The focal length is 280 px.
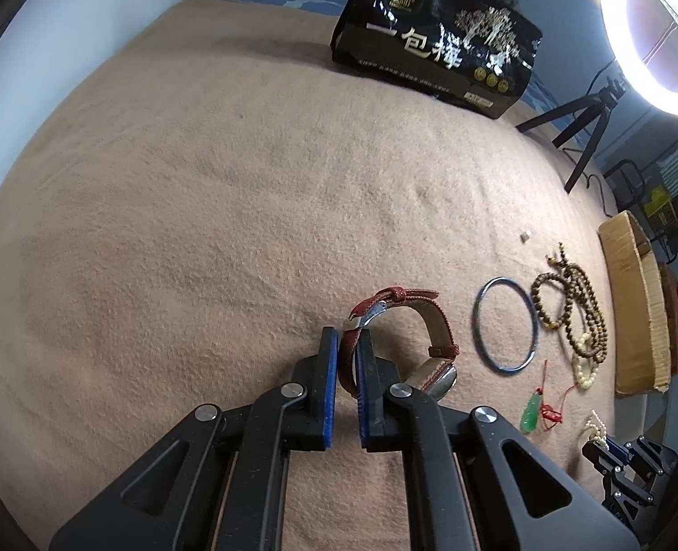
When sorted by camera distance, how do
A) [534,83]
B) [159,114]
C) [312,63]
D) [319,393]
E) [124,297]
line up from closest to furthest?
[319,393] → [124,297] → [159,114] → [312,63] → [534,83]

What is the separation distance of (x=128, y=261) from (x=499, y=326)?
0.236 m

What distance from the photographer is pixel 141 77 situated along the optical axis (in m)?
0.165

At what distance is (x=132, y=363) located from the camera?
0.106 m

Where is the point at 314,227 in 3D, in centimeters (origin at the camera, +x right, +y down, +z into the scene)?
(-1.4, -2.8, 15.7)

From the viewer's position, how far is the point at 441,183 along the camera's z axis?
0.657ft

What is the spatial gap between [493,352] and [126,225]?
0.244 meters

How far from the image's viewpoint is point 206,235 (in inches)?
5.44

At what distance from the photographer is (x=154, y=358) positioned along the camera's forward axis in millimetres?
110

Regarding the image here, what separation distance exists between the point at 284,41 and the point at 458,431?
0.372 m

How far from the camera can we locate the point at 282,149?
6.74 inches

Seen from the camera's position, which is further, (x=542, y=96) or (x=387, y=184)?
(x=542, y=96)

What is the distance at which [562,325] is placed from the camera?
18.6cm

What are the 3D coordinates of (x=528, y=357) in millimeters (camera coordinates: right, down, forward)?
(141, 63, 165)

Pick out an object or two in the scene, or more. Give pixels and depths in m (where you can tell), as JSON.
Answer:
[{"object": "tan blanket", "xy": [208, 230], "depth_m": 0.140}, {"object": "wristwatch", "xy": [427, 314], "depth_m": 0.136}, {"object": "ring light", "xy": [648, 40]}]

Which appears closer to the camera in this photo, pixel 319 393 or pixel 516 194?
pixel 319 393

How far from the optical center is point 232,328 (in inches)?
4.99

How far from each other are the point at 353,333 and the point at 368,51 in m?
0.264
